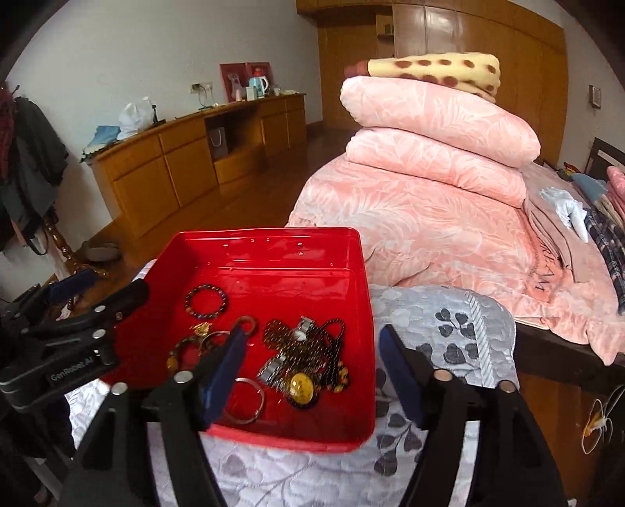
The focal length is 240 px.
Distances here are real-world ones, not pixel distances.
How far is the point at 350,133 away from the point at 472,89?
9.864 ft

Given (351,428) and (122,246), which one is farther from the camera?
(122,246)

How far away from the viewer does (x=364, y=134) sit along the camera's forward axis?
70.0cm

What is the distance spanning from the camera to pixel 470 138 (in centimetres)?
49.7

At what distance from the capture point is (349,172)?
70.4 cm

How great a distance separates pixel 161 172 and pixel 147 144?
215mm

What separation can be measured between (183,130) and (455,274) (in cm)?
167.2

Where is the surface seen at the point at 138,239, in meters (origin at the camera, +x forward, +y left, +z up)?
(1.262, 1.130, 0.171)

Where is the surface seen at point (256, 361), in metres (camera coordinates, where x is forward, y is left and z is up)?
(0.227, 0.057, -0.098)

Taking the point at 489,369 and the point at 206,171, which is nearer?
the point at 489,369

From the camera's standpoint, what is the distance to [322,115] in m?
3.426

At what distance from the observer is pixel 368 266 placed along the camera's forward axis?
0.617m

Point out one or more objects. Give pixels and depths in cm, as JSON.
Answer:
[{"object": "yellow oval pendant", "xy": [301, 386], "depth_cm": 19.4}, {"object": "metal watch", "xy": [303, 330], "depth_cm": 24.3}]

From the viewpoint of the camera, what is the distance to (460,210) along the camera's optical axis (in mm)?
545

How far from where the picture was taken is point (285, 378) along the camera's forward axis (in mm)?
203

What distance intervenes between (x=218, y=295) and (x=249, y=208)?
4.161 ft

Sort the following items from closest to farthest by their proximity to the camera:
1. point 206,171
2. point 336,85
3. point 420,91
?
point 420,91
point 206,171
point 336,85

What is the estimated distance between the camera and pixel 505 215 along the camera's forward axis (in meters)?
0.526
